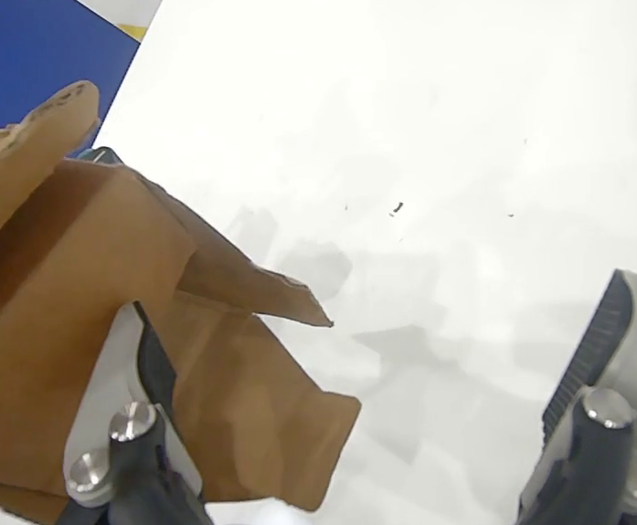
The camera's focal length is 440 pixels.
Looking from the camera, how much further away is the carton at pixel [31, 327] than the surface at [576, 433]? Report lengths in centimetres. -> 4.0 cm
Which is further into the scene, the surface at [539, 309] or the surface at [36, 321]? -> the surface at [539, 309]
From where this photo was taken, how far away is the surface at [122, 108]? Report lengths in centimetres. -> 57.8 cm
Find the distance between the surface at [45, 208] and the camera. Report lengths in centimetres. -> 12.3 cm
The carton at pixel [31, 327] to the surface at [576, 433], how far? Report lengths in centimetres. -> 12.2 cm
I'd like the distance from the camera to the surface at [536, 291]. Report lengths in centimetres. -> 23.1 cm
